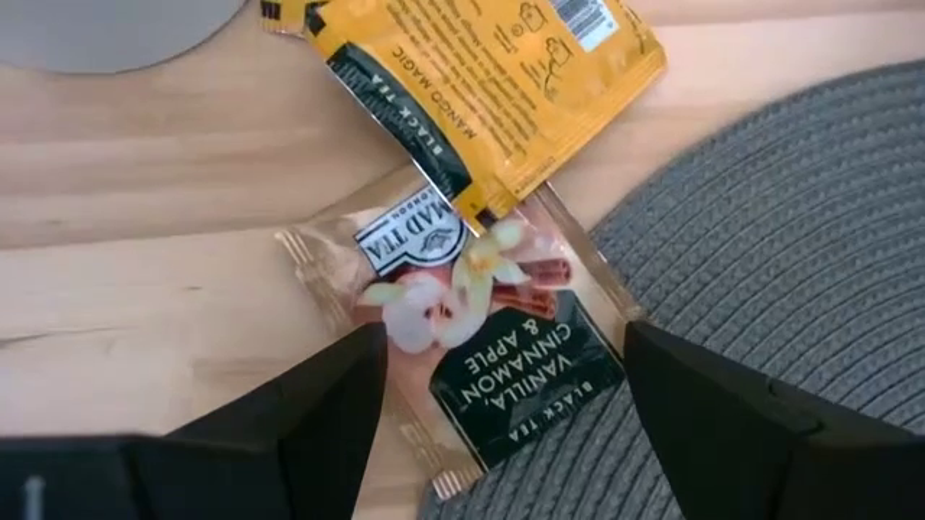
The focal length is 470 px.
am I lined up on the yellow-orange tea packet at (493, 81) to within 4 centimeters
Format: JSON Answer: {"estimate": false}
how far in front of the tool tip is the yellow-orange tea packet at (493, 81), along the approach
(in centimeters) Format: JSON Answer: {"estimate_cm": 2.5}
